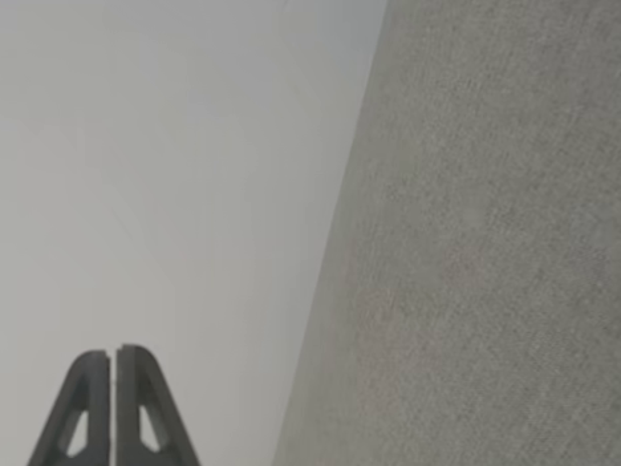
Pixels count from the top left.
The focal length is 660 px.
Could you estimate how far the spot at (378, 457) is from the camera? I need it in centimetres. Maybe 33.9 centimetres.
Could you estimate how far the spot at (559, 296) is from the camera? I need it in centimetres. Maybe 22.8 centimetres.
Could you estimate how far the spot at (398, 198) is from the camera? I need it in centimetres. Maybe 33.7 centimetres.
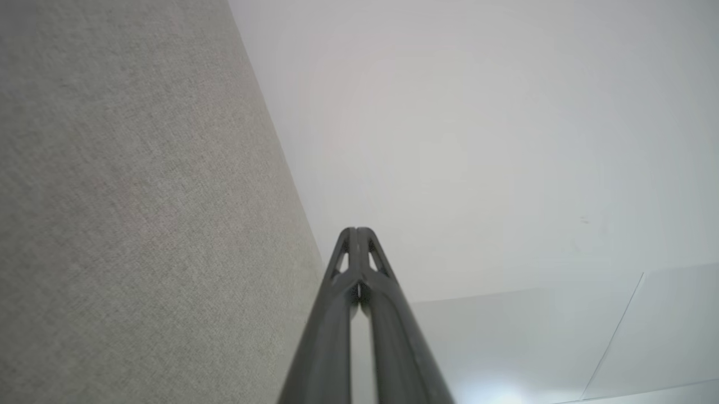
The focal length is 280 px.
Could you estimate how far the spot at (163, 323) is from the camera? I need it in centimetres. Maybe 16.8 centimetres.
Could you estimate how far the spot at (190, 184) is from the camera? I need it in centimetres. Maybe 21.0 centimetres.
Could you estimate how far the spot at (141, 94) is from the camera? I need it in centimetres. Maybe 18.1 centimetres.
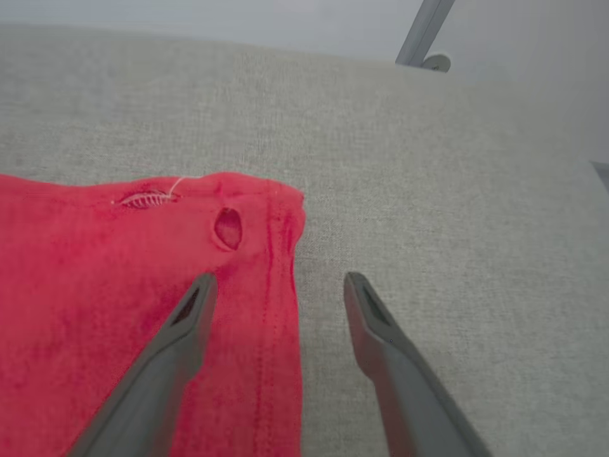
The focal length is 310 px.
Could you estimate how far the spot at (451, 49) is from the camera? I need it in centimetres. Maybe 44.1 centimetres.
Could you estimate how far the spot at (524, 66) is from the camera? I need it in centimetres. Maybe 47.7 centimetres.
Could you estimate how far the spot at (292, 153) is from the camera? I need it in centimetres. Maybe 18.0 centimetres.
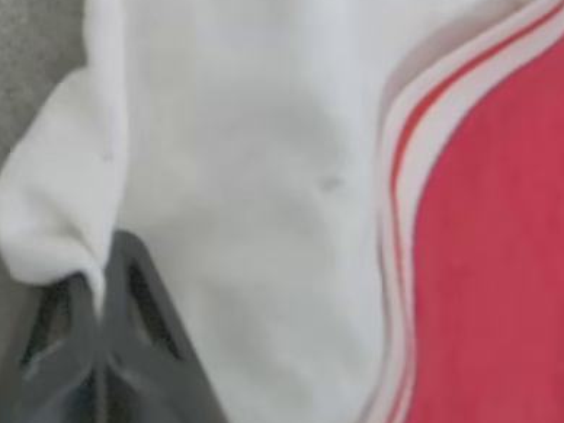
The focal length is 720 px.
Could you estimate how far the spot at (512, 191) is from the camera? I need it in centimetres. Maybe 17.1 centimetres.
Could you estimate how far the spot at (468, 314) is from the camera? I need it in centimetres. Maybe 16.1 centimetres.
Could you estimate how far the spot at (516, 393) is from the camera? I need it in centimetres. Maybe 17.0 centimetres.
